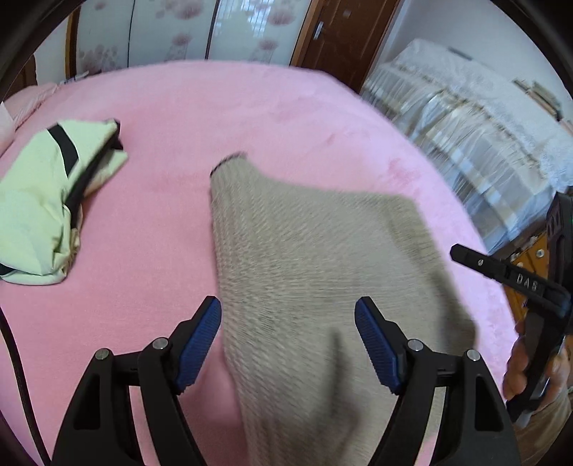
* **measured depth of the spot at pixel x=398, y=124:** 44.5 inches.
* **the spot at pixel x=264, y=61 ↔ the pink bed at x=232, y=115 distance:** 61.3 inches.
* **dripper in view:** No.
